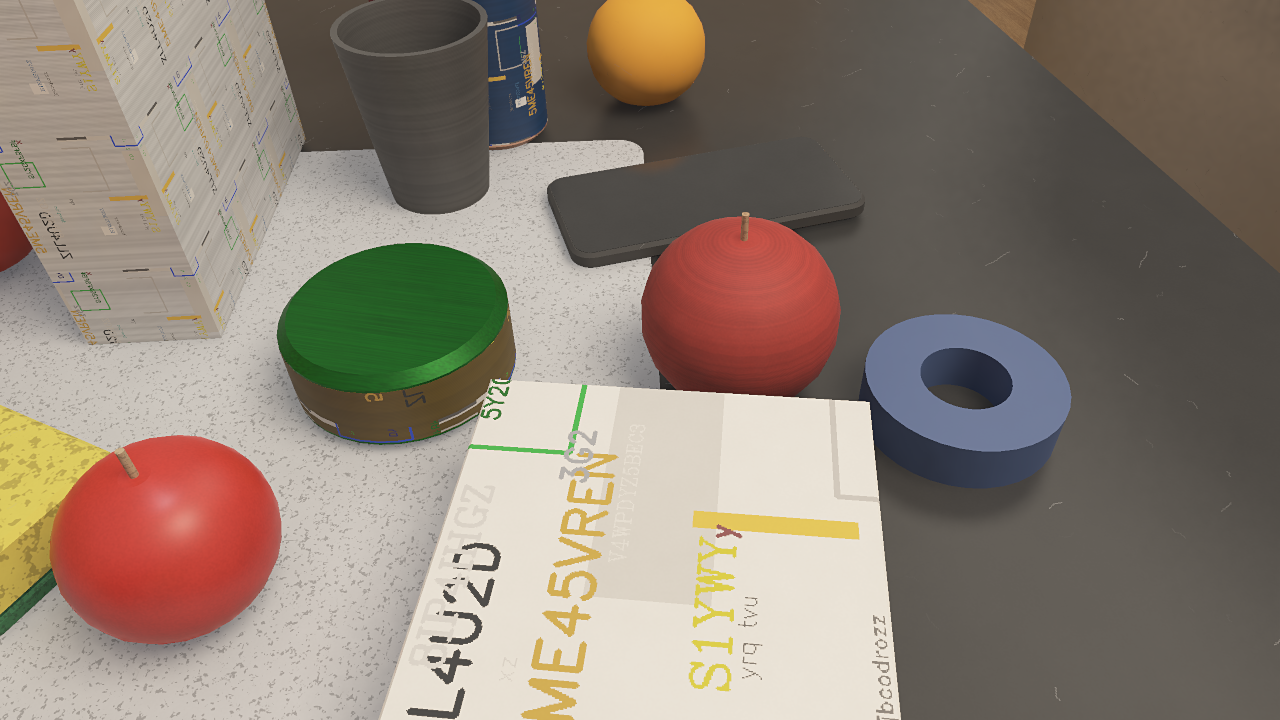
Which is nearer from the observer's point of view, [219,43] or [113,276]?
[113,276]

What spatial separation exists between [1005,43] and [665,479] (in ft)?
1.47

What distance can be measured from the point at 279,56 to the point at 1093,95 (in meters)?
0.63

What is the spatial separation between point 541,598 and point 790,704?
0.220 feet

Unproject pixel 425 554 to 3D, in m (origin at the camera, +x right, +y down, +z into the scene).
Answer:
(-0.070, 0.064, 0.303)

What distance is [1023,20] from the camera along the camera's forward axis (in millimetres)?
2326

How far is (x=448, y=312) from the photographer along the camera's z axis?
0.34m

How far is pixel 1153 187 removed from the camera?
455mm

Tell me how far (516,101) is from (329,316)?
7.33 inches

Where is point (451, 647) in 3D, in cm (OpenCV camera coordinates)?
(-4.7, 7.1, 22.9)

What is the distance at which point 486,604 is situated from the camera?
238mm

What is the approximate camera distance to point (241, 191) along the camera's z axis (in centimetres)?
41.4

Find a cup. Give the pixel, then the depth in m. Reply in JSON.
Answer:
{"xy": [422, 96], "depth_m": 0.401}

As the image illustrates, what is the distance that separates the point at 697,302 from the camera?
1.012 ft

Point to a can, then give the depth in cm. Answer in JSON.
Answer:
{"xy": [397, 342], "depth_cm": 32.8}

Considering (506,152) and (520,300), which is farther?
(506,152)

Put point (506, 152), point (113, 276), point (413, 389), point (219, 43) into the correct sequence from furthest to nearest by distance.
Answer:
1. point (506, 152)
2. point (219, 43)
3. point (113, 276)
4. point (413, 389)

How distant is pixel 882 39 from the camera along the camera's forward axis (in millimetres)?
587

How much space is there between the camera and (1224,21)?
2.012 feet
